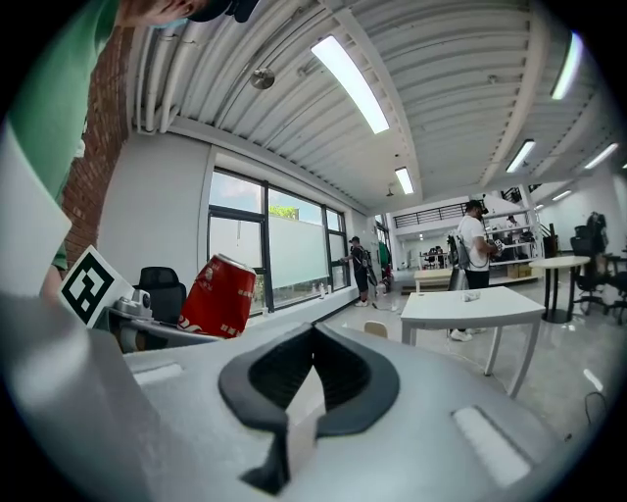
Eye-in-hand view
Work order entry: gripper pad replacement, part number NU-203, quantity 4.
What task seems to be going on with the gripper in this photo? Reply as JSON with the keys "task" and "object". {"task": "handling an object with the gripper", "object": "red can"}
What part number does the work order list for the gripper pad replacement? The work order lists part number NU-203.
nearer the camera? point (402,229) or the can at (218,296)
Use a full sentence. Comparing point (402,229) and the can at (218,296), the smaller distance from the camera belongs to the can at (218,296).
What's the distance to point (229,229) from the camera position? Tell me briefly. The range from the camera to point (229,229) is 1.86 meters.
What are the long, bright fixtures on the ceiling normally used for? They are normally used to light up the room.
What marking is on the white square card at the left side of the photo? It has a black-and-white, blocky square marker pattern printed on it.
